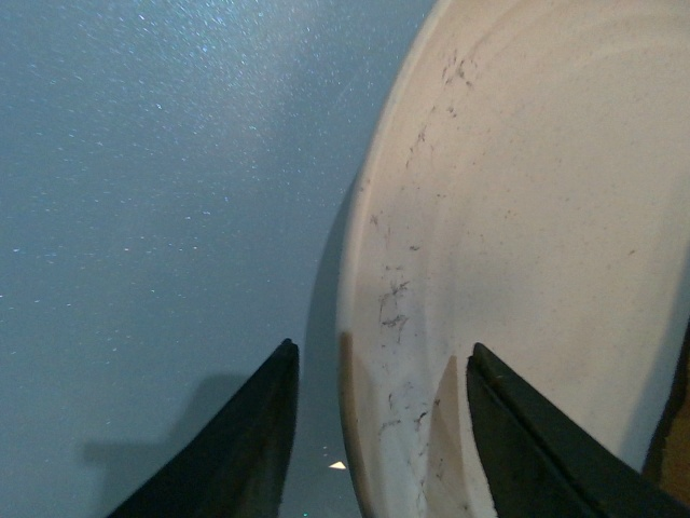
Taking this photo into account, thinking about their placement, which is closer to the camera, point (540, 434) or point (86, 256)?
point (540, 434)

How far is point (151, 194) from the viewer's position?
105 mm

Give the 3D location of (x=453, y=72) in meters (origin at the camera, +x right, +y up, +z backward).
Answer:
(0.026, 0.047, -0.104)

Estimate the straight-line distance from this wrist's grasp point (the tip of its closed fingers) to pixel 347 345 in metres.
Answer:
0.020

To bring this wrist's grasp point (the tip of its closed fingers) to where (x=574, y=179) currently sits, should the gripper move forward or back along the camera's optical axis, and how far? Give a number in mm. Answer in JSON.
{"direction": "forward", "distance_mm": 23}

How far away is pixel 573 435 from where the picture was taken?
71mm

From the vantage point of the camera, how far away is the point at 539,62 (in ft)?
0.389

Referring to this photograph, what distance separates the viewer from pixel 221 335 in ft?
0.363

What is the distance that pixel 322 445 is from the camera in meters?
0.114

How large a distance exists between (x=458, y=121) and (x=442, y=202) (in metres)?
0.021

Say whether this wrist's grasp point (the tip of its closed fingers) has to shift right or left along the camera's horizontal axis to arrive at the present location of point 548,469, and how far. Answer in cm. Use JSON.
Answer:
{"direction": "right", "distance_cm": 2.4}

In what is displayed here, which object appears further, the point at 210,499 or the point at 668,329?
the point at 668,329

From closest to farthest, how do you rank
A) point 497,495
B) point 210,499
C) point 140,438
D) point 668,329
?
1. point 210,499
2. point 497,495
3. point 140,438
4. point 668,329

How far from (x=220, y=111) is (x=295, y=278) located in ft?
0.152

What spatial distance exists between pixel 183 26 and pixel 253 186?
0.042m

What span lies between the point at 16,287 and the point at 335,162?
8.2 cm

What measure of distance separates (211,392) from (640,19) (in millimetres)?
163

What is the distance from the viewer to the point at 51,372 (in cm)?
10.1

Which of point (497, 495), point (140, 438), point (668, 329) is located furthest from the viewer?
point (668, 329)

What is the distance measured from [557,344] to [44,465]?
0.454 ft

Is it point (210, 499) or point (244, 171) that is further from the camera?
point (244, 171)

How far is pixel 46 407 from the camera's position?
10.1 centimetres

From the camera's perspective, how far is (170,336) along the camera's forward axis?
0.354 ft

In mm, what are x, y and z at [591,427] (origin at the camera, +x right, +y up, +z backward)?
(77, -50, -132)

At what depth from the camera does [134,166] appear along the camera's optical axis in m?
0.104

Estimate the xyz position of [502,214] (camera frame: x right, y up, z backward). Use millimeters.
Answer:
(43, 14, -118)

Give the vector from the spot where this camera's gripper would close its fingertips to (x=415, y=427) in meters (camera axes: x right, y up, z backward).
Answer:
(0.008, -0.018, -0.003)
